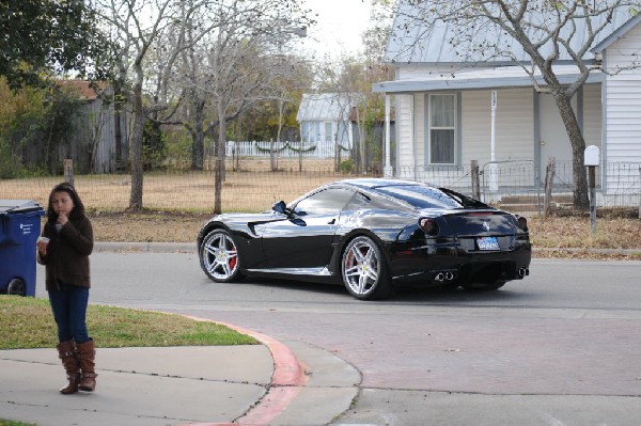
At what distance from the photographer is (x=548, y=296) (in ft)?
44.2

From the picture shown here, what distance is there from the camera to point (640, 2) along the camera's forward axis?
83.8ft

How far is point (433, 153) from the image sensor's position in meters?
29.4

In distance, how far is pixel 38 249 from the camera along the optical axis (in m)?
7.71

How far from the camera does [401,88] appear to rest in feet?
91.2

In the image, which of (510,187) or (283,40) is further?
(283,40)

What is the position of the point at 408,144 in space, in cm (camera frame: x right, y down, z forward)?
(237, -184, 2980)

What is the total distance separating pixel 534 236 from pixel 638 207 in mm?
4720

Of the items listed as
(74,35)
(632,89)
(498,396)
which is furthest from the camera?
(632,89)

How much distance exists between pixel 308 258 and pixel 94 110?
3760 cm

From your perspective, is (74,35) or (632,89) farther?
(632,89)

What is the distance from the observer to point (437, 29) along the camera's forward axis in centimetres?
3078

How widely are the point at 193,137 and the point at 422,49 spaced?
71.7ft

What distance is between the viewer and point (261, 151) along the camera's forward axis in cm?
7169

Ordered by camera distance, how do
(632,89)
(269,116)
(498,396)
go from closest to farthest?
1. (498,396)
2. (632,89)
3. (269,116)

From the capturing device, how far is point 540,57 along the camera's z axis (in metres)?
23.1

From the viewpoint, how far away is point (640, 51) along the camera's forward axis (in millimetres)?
25422

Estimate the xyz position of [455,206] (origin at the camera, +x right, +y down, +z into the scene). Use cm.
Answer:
(161, -8, 1318)

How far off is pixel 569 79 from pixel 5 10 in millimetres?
17124

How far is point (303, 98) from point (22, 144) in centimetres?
2253

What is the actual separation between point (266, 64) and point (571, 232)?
2327 cm

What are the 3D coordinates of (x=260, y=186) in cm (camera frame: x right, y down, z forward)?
(-203, -90, 3738)
